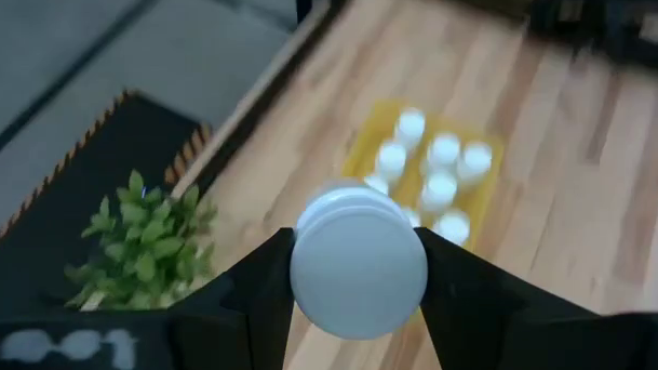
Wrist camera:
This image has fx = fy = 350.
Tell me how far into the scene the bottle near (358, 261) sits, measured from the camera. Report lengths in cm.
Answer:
8.6 centimetres
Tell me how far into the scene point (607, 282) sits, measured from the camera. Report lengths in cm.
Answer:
45.9 centimetres
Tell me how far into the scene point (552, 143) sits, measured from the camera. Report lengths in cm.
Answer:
54.1 centimetres
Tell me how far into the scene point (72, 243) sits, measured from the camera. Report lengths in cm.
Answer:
123.8 centimetres
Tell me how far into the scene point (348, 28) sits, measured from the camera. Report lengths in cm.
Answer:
63.7 centimetres
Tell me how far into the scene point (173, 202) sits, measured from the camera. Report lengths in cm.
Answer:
38.6 centimetres
